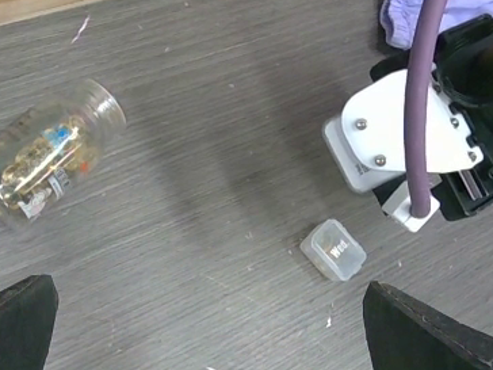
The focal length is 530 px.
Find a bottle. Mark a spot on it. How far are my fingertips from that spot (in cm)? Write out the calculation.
Where the fingertips would meet: at (207, 289), depth ~ 14.9 cm
Bottle: at (35, 159), depth ~ 29.2 cm
Forward = object depth - fingertip depth = 29.2 - 14.9 = 14.3 cm
Right of the fingertips ~ -9.7 cm
Down from the fingertips ~ -5.5 cm
Total distance = sqrt(forward**2 + right**2 + down**2) = sqrt(14.3**2 + (-9.7)**2 + (-5.5)**2) = 18.1 cm
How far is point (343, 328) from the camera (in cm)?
38.6
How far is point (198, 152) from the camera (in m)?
0.377
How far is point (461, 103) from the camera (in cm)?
27.0
